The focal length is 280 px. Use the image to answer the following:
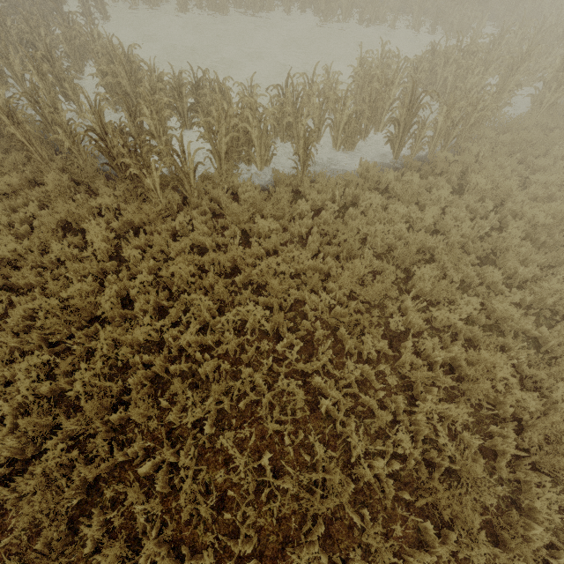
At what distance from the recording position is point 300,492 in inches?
146

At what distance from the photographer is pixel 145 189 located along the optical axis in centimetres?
676

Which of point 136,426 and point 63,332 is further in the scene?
point 63,332

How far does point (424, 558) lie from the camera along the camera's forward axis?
11.7ft

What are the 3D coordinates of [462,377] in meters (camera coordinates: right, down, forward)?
(3.18, 1.68, 4.97)

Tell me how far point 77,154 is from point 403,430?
9116 mm

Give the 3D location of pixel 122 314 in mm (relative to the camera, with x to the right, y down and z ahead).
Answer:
(-2953, 597, 5234)

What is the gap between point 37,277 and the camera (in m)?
5.65

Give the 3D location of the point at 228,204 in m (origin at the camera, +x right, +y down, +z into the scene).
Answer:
(-1.15, -1.67, 6.10)

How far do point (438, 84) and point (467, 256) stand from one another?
781 cm

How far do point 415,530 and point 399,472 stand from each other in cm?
65

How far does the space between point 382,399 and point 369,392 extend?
0.24 m

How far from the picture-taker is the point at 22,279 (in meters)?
5.41

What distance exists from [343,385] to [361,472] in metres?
1.22

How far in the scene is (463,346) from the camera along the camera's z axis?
528 centimetres

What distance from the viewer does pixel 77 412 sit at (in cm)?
448

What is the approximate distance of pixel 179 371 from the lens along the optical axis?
4.87 m

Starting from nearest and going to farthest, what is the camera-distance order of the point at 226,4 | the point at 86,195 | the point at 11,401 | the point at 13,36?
the point at 11,401 → the point at 86,195 → the point at 13,36 → the point at 226,4

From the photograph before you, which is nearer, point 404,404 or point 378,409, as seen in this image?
point 404,404

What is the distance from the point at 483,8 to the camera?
14.4 meters

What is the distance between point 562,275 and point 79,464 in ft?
29.7

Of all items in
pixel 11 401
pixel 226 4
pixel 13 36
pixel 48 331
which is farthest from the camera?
pixel 226 4
